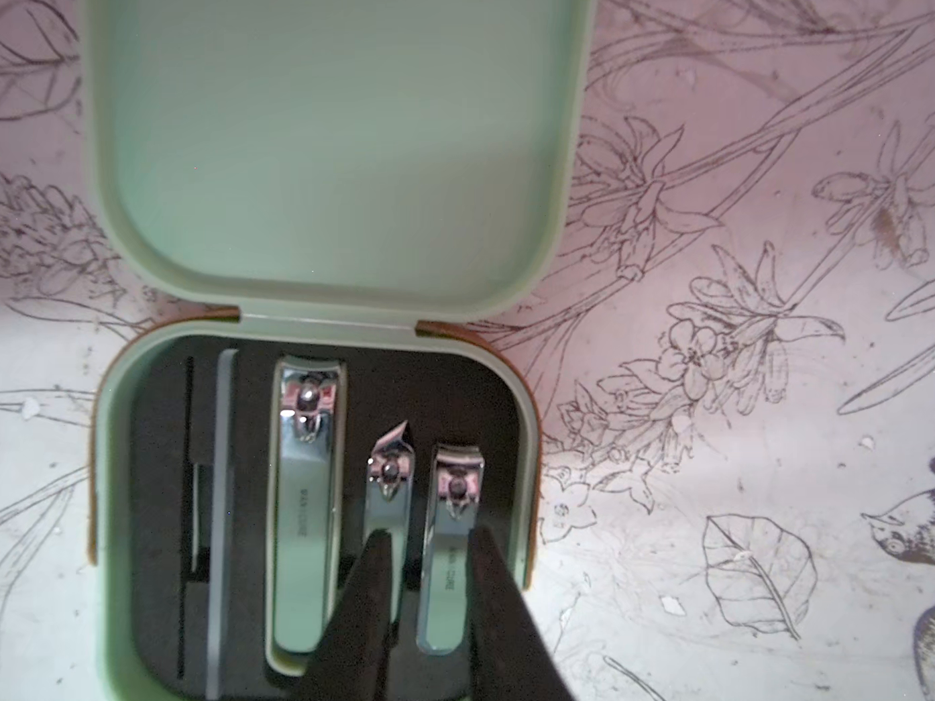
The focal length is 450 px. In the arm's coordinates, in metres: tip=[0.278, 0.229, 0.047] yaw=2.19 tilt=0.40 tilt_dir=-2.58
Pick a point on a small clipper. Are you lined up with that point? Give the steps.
Small clipper: pixel (461, 465)
Going straight down, the gripper lands at: (432, 499)
Gap right in the picture ≈ 0.008 m
Gap up in the picture ≈ 0.009 m
Picture right, in the arm's axes = (cos(yaw), sin(yaw)) = (cos(2.19), sin(2.19)) = (-0.580, 0.814)
Picture up, in the arm's axes = (-sin(yaw), cos(yaw)) = (-0.814, -0.580)
Move = gap right × picture right + gap up × picture up = 0.008 × (-0.580, 0.814) + 0.009 × (-0.814, -0.580) = (-0.012, 0.001) m
Target = tip + move = (0.278, 0.229) + (-0.012, 0.001) = (0.266, 0.230) m
Length of the move = √((-0.012)² + 0.001²) = 0.012 m
Lined up (within 0.02 m)? 0.012 < 0.02, so yes
